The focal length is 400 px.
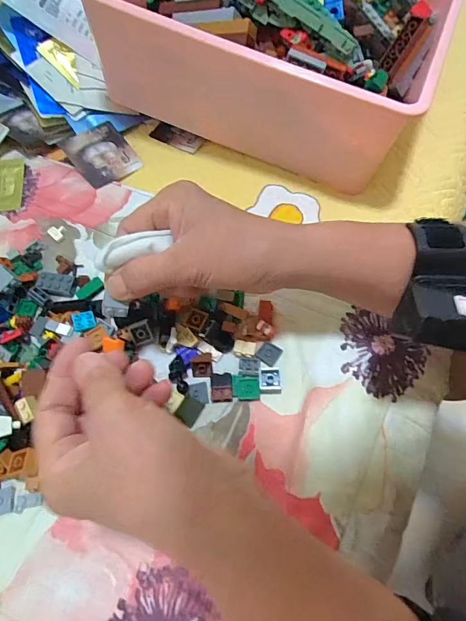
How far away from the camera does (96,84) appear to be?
0.416 m

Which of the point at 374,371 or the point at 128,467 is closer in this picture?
the point at 128,467

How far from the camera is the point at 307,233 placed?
247 millimetres

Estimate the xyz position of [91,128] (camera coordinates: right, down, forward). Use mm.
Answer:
(-145, -186, 407)

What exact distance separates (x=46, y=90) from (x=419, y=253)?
0.386 m

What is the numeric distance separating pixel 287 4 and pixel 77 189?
0.809 ft

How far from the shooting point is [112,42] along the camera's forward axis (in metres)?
0.350

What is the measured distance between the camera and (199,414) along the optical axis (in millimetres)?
290

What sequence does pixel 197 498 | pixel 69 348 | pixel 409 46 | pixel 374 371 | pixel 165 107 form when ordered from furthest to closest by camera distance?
1. pixel 165 107
2. pixel 409 46
3. pixel 374 371
4. pixel 69 348
5. pixel 197 498

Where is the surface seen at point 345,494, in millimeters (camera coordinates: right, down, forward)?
(75, 123, 266)

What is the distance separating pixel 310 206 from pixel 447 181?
0.148 m

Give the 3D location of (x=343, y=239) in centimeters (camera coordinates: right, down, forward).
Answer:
(6.9, -4.4, 24.8)

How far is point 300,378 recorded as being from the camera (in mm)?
294

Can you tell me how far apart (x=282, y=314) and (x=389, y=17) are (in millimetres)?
305

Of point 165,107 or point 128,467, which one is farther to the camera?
point 165,107

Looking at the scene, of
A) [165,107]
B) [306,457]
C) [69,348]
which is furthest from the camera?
[165,107]

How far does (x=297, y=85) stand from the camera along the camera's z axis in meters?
0.308

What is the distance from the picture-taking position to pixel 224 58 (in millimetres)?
315

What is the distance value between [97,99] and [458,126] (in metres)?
0.386

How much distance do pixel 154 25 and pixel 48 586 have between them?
405mm

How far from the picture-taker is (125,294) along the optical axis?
0.840 feet

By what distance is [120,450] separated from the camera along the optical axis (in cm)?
16.1
